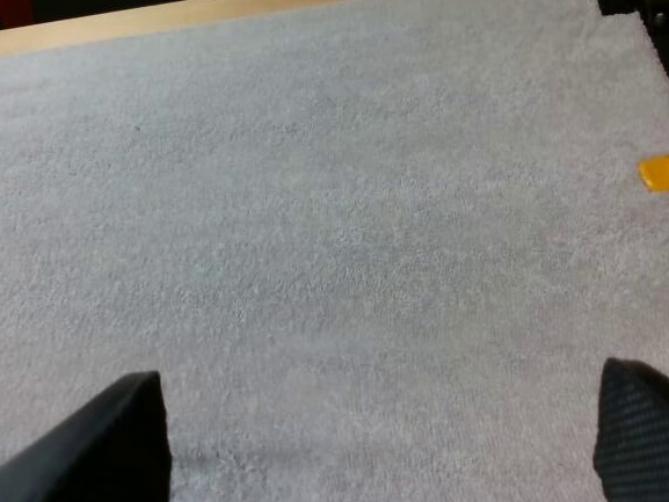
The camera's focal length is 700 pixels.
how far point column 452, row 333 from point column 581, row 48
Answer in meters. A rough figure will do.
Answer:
0.27 meters
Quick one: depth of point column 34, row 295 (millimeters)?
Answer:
469 millimeters
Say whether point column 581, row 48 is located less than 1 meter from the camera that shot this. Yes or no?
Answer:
Yes
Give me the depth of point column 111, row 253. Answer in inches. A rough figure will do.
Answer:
19 inches
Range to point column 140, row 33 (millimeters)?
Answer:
651 millimeters
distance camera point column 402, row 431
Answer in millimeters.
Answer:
346 millimeters
